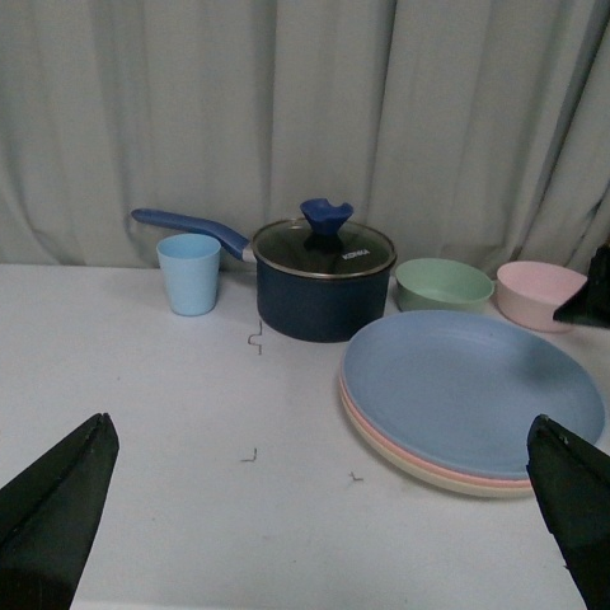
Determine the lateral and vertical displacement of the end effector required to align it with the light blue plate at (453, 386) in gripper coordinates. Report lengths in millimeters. 179 to the right / 247 down
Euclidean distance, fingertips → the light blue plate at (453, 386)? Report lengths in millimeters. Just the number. 444
